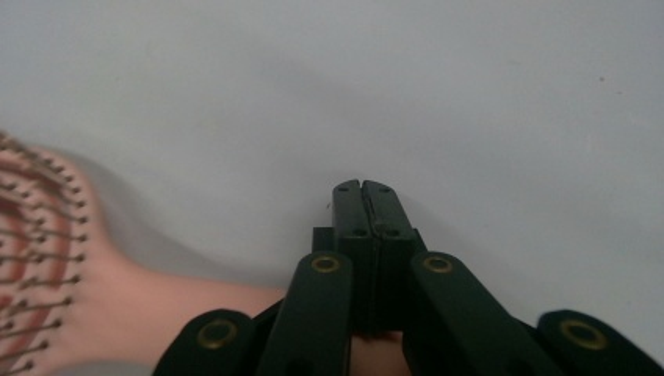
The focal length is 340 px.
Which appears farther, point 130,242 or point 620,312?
point 620,312

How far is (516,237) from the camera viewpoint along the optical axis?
118 millimetres

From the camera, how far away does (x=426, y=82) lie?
0.132 metres

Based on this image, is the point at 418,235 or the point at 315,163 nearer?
the point at 418,235

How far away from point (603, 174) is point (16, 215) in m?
0.187

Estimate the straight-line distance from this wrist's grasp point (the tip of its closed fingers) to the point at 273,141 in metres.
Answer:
0.037

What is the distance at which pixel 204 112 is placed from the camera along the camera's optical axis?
0.383ft

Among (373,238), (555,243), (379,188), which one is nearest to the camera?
(373,238)

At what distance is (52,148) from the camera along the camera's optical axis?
10.2 cm

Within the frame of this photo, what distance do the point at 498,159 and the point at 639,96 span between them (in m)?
0.075

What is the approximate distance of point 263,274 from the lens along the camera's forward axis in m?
0.102

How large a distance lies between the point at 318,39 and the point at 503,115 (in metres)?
0.077

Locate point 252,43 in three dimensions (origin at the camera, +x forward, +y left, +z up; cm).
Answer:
(12.7, 2.9, 5.4)

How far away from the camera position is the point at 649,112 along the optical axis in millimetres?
141

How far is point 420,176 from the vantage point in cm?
12.0

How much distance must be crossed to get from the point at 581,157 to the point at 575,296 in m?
0.053

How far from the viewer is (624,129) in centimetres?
13.7

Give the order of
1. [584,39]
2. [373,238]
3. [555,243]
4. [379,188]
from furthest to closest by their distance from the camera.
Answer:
[584,39]
[555,243]
[379,188]
[373,238]

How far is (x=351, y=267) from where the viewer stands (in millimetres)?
70

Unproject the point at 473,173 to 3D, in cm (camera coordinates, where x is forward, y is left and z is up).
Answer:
(12.3, -5.2, 0.5)

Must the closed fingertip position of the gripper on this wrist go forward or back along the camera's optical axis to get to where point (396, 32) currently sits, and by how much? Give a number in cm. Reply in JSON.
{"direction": "forward", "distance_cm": 2.5}

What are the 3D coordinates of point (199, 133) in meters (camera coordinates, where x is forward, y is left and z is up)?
(0.114, 0.044, 0.018)

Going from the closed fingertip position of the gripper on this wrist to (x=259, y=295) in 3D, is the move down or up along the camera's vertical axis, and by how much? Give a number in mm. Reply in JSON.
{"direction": "down", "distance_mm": 21}

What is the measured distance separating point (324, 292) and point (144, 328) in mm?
48

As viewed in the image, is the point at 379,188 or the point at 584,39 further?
the point at 584,39

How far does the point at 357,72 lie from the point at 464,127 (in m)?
0.045

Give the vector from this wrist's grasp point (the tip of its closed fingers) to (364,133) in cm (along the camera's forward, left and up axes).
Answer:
(1.0, -0.3, 2.6)
